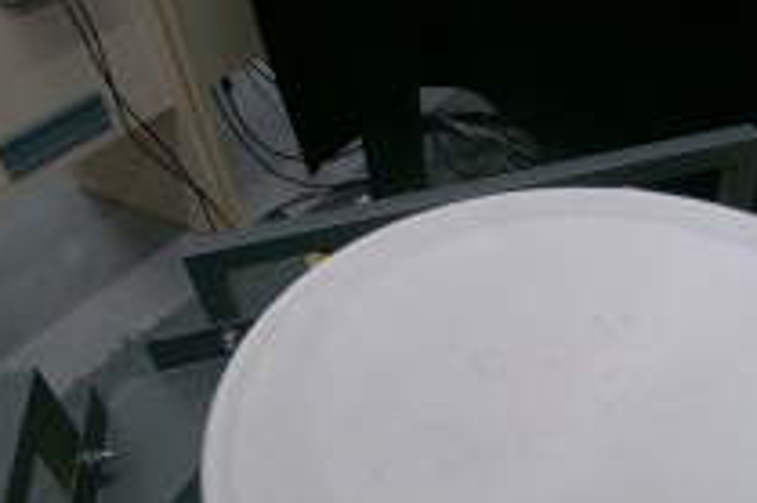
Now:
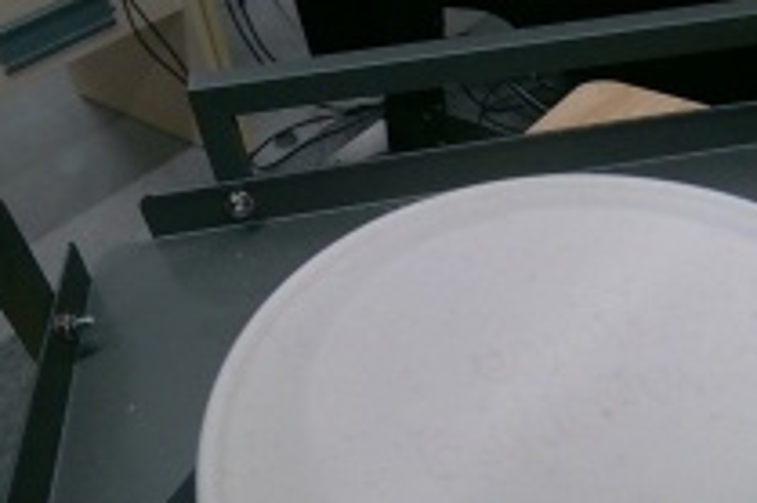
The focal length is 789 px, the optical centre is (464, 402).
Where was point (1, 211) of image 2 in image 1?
[36, 377]
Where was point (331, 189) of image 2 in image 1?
hidden
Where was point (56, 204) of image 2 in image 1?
[60, 292]
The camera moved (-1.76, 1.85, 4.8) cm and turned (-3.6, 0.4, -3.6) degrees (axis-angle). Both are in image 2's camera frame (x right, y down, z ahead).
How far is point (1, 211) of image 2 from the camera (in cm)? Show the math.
Match in image 1: (36, 377)
Lens distortion: small
Without the rotation = (36, 377) rotated by (3.6, -0.4, 3.6) degrees = (31, 300)
Shift in y = 300 − 211 = 89 px
Pixels from centre = 300 − 402 = -102 px
Depth = (focal length × move down − pixels from centre × move ahead) / shift = (789 × 1.85 − (-102) × 4.8) / 89 = (1459.65 − (-489.6)) / 89 = 1949.25 / 89 = 21.9 cm
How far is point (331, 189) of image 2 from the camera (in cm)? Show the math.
Match in image 1: hidden, so can't triangulate
Depth ≈ 29.9 cm
